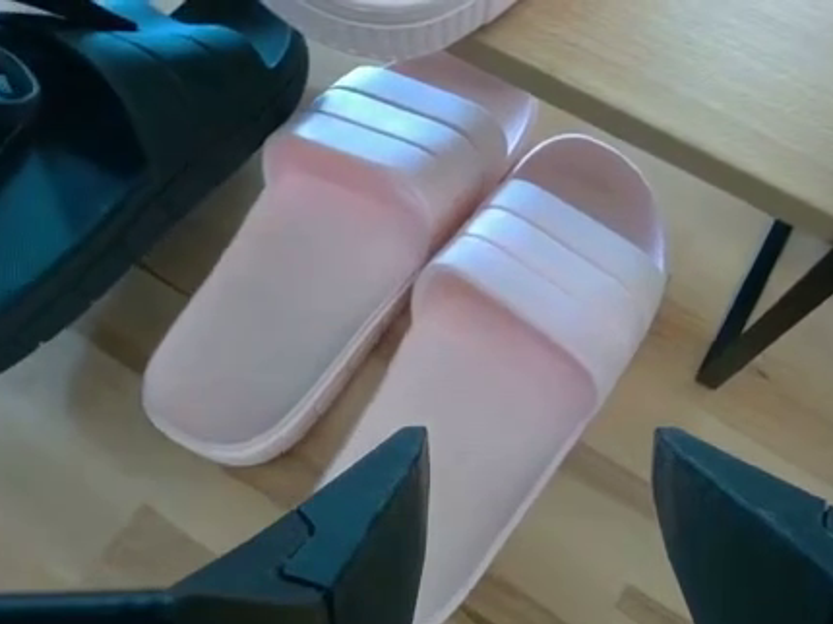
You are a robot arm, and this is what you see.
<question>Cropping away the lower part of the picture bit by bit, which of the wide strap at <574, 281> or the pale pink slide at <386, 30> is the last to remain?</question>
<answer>the pale pink slide</answer>
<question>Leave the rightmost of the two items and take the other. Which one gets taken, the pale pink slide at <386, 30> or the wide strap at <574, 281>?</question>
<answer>the pale pink slide</answer>
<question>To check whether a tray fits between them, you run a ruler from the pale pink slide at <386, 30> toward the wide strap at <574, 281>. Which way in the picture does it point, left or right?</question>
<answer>right</answer>
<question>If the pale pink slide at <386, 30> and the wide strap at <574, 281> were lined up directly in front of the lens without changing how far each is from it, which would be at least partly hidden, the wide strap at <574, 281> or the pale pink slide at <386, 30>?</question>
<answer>the wide strap</answer>
